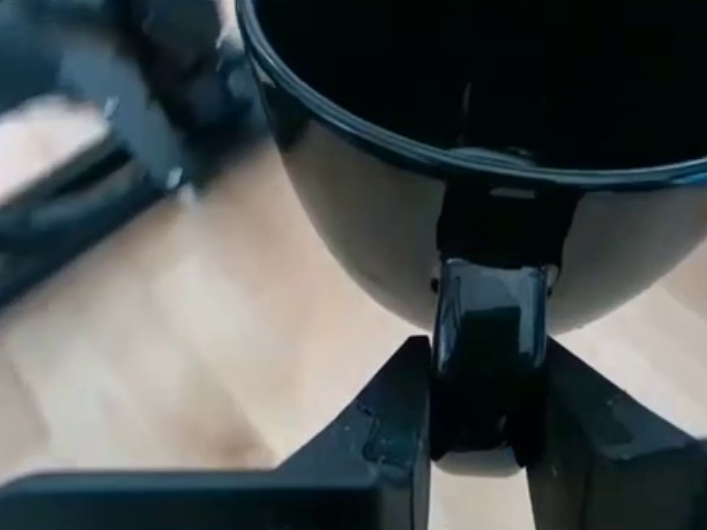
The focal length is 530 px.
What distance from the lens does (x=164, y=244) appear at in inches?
15.91

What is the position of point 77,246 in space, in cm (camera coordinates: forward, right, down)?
(40.8, -19.8, -1.3)

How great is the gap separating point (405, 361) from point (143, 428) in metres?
0.291

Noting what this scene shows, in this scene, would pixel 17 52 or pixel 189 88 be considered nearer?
pixel 17 52

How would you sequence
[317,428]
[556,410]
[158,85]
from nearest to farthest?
1. [556,410]
2. [317,428]
3. [158,85]

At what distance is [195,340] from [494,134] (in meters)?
0.262

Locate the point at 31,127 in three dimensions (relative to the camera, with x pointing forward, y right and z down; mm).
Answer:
(487, -273, -117)

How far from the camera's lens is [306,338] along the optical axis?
1.122 ft

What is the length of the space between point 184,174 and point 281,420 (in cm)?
20.4

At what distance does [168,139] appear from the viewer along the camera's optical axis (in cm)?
40.0

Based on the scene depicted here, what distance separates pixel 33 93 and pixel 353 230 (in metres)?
0.231

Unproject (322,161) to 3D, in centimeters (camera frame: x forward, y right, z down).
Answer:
(8.7, -0.5, -1.7)

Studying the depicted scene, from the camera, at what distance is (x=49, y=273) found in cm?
40.6

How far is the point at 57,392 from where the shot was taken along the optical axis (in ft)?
1.178

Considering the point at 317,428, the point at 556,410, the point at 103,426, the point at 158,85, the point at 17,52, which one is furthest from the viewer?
the point at 158,85

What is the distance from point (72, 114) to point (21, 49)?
254 millimetres

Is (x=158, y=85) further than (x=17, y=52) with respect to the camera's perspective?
Yes

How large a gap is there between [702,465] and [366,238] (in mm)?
64

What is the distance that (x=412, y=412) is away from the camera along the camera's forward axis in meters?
0.070

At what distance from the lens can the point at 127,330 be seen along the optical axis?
372mm

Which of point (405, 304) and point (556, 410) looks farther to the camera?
point (405, 304)

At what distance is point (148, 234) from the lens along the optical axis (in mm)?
412

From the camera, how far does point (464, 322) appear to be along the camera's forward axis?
3.24 inches
